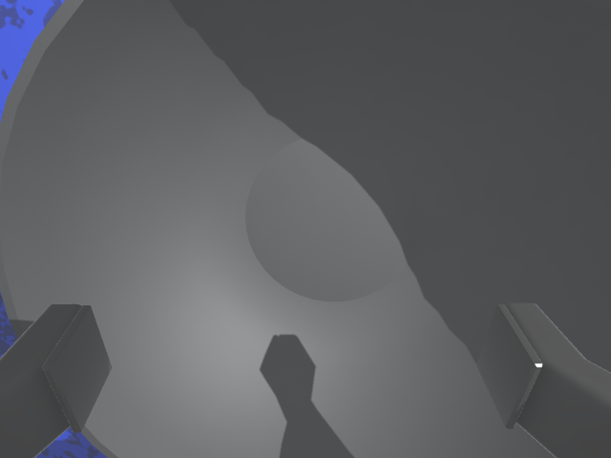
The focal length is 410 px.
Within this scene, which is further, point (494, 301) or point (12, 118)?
point (494, 301)

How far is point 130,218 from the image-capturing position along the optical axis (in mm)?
150

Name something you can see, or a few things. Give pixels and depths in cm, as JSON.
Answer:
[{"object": "bowl", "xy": [309, 213], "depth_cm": 17.1}]

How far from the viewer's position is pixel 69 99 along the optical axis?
0.111 metres

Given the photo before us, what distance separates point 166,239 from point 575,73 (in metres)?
0.145

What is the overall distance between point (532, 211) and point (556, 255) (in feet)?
0.054

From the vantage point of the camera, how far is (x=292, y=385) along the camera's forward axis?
17.4 centimetres

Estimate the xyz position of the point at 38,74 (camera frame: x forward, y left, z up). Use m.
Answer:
(0.097, 0.063, 0.037)

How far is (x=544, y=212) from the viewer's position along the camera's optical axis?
137 mm

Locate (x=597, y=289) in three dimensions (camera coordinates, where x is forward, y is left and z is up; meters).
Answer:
(0.125, -0.090, -0.019)

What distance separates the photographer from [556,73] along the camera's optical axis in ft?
0.358

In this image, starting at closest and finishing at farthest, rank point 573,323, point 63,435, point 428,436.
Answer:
point 573,323 < point 428,436 < point 63,435

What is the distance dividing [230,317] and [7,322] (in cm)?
12.3

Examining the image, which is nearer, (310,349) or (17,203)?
(17,203)

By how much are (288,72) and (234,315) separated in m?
0.103

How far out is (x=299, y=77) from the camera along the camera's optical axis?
14.5 cm

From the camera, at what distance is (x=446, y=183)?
0.521ft

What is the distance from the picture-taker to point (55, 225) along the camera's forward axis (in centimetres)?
12.7
